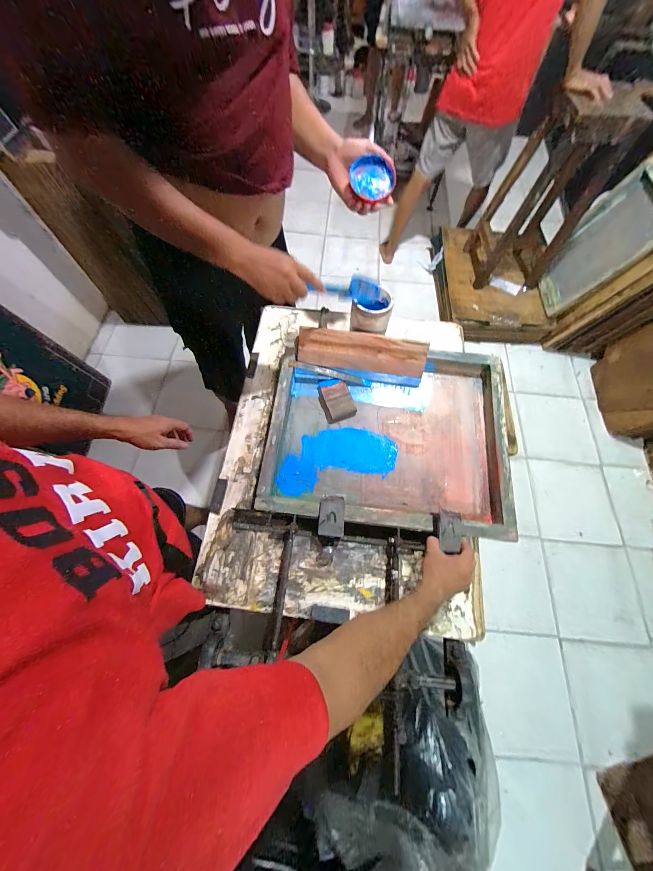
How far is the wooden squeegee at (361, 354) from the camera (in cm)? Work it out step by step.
Edges: (296, 345), (426, 361)
Real span ≈ 34.2 cm
Apparent span = √((426 - 296)² + (361 - 345)²) = 131 px
Focal length ≈ 290 px
Distance = focal length · real span / apparent span = 290 · 34.2 / 131 = 75.7 cm
